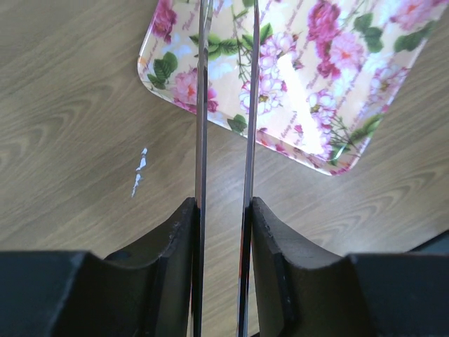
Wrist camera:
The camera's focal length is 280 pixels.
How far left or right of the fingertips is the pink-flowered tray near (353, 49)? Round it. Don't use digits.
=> right twelve centimetres
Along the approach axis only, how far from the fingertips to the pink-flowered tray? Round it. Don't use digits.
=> sixteen centimetres
